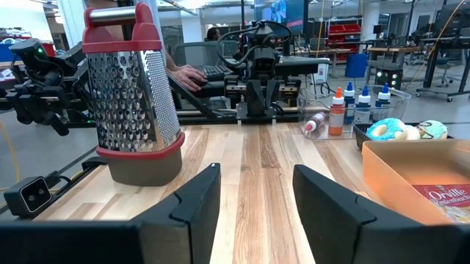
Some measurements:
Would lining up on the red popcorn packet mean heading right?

Yes.

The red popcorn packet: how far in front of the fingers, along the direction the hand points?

Roughly 20.2 cm.

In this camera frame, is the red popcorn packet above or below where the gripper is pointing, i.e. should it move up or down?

Down.

